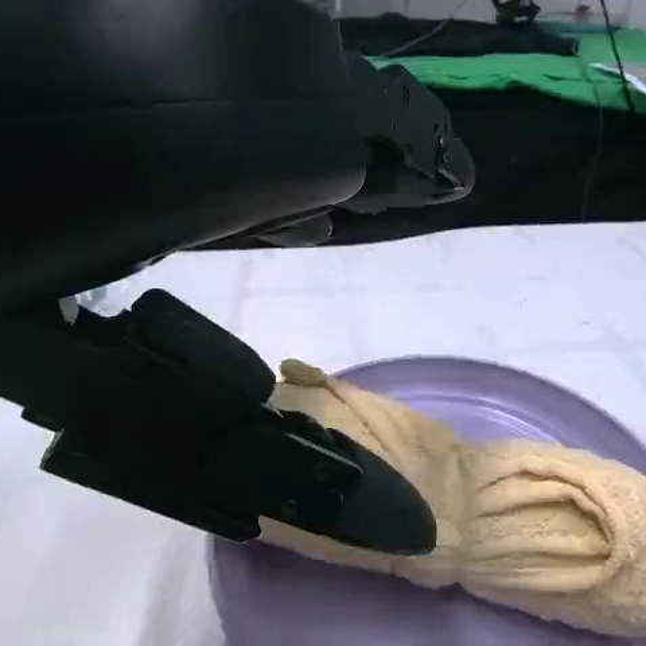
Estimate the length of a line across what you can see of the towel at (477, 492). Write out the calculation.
Real size: about 5.4 cm
Edge pixels: (449, 586), (494, 441)
Apparent size = sqrt((494 - 449)^2 + (586 - 441)^2) = 152 px
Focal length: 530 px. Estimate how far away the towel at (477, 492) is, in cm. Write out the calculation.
Distance from the camera = focal length * real size / apparent size = 530 * 5.4 / 152 = 18.8 cm
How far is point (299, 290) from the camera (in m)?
0.435
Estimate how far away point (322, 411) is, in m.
0.200
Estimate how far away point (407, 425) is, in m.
0.200
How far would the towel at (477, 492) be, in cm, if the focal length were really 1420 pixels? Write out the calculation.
Distance from the camera = focal length * real size / apparent size = 1420 * 5.4 / 152 = 50.4 cm
